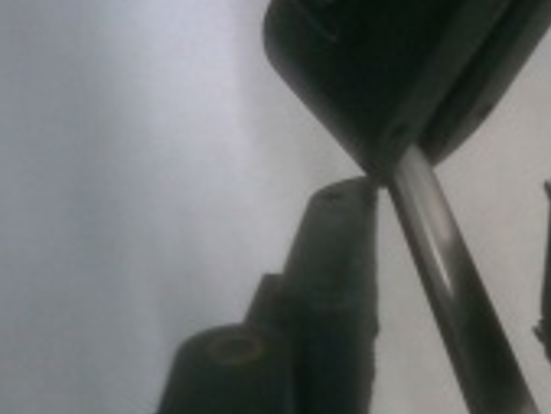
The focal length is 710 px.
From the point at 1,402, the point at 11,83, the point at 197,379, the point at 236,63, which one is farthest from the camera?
the point at 236,63

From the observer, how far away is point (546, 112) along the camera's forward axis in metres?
0.205

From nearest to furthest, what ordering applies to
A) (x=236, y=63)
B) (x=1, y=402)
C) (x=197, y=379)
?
(x=197, y=379), (x=1, y=402), (x=236, y=63)

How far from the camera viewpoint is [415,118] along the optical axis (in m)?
0.079

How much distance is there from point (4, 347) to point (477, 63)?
97mm

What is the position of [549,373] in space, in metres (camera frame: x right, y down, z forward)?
(0.070, 0.043, 0.173)

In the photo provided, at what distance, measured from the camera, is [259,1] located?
0.596 feet

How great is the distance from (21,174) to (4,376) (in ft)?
0.126

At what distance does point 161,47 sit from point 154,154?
27 millimetres

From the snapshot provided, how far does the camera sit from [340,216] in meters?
0.089

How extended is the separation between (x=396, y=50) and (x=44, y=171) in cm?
9.3

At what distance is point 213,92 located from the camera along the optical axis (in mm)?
167

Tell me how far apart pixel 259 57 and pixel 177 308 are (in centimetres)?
6.5

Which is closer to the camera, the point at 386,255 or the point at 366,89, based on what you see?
the point at 366,89

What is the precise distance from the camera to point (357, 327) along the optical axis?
0.070 m

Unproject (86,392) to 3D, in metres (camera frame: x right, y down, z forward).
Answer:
(-0.034, 0.034, 0.137)

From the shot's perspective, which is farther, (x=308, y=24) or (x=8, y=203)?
(x=8, y=203)

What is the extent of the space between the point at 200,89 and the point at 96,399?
7.0cm

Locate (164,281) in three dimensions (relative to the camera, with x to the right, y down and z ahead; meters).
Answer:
(-0.021, 0.015, 0.149)

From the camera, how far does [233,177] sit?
16.2cm

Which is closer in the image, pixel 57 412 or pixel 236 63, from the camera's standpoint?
pixel 57 412

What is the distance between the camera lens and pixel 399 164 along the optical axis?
0.094m

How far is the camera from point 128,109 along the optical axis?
15.9 centimetres
